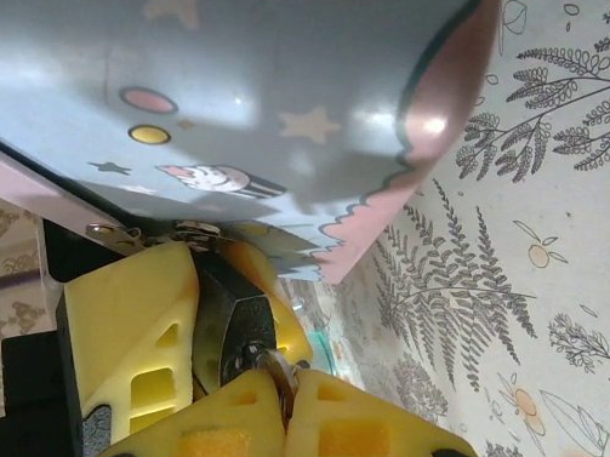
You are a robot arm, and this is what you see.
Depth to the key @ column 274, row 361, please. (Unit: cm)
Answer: The key @ column 274, row 361 sits about 9.1 centimetres away.
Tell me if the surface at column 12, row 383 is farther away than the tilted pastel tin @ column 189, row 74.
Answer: yep
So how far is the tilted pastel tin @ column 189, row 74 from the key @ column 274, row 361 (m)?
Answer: About 0.062 metres, straight-line.
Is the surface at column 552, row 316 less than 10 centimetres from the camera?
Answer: nope
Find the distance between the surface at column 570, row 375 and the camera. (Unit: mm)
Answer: The depth is 158 millimetres.
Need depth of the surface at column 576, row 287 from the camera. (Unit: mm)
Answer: Maybe 144 millimetres.
